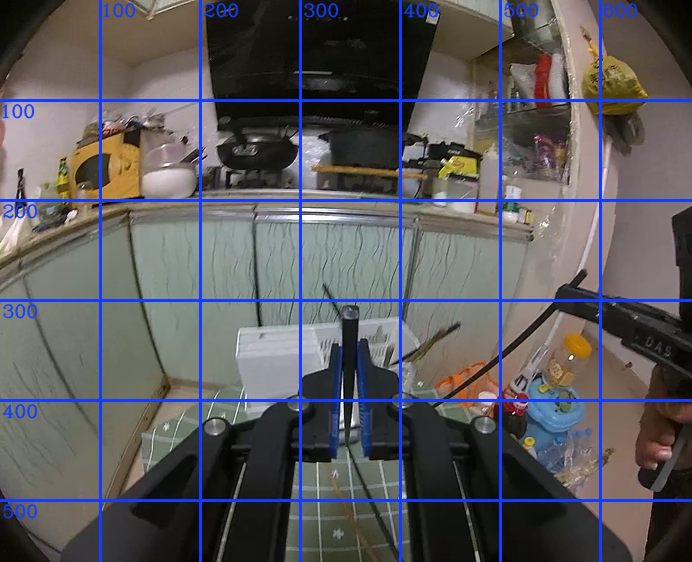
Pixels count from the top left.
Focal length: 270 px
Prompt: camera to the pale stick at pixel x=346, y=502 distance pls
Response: Around 0.28 metres.

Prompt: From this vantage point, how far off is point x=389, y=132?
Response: Around 0.81 metres.

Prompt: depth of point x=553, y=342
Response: Around 0.70 metres.

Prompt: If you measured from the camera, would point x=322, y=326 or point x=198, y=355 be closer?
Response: Point x=322, y=326.

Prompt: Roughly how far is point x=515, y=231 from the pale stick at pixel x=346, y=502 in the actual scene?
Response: Around 0.87 metres.

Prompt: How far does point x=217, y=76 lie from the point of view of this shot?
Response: Around 0.75 metres.

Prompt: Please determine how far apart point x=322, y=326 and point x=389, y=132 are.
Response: Around 0.77 metres.

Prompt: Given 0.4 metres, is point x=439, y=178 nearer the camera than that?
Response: No.

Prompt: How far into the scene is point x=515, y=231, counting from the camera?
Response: Around 0.74 metres.

